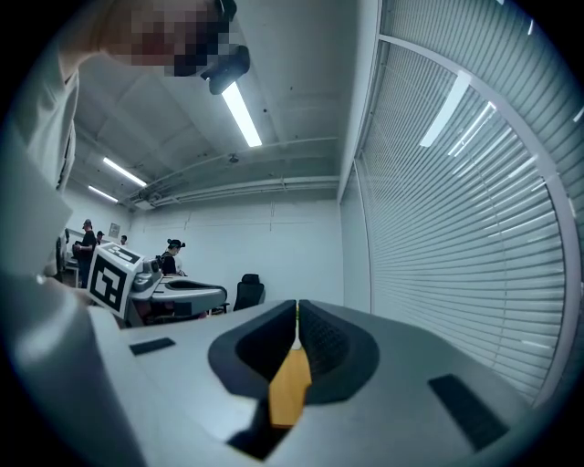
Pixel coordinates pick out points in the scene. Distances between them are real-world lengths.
The spot at column 318, row 139 and the spot at column 268, row 247: distance? Tell me briefly. I get 2.07 m.
The spot at column 391, row 148 vs the spot at column 318, row 139, which is nearer the lens? Tell me briefly. The spot at column 391, row 148, it seems.
how far away is the spot at column 342, row 303 from the camera in this shot
Tell me briefly. It's 2.07 m away.
